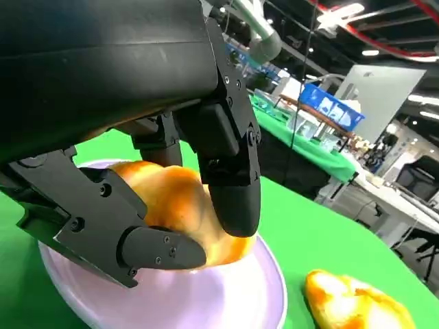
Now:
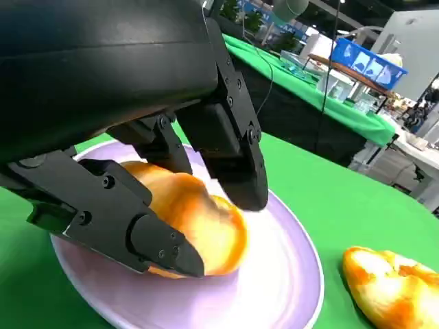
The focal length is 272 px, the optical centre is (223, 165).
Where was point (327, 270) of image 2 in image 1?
[291, 291]
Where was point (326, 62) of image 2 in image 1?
[295, 103]
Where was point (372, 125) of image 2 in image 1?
[336, 162]
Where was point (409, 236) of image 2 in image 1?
[365, 264]
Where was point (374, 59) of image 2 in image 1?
[336, 104]
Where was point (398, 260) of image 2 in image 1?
[354, 283]
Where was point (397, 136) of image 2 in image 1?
[357, 173]
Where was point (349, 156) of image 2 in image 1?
[315, 190]
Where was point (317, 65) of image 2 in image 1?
[288, 105]
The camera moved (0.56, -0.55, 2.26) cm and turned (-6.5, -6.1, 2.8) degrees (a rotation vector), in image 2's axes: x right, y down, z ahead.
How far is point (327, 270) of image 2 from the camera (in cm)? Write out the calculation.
In image 1: (291, 291)
Lens distortion: small
Corrected for the turn = (291, 291) rotated by (6.5, 6.1, -2.8) degrees = (324, 255)
Parallax in y = 255 − 270 = -15 px
Pixels from centre = 255 − 165 = 90 px
Depth = (focal length × move down − pixels from centre × move ahead) ÷ parallax = (272 × (-0.55) − 90 × 2.26) ÷ (-15) = (-149.6 − 203.4) ÷ (-15) = -353 ÷ (-15) = 23.5 cm
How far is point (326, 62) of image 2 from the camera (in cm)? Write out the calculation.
In image 1: (295, 103)
Lens distortion: small
Corrected for the turn = (295, 103) rotated by (6.5, 6.1, -2.8) degrees = (326, 62)
Parallax in x = 326 − 326 = 0 px, too small to triangulate
Estimated depth ≈ 99.6 cm
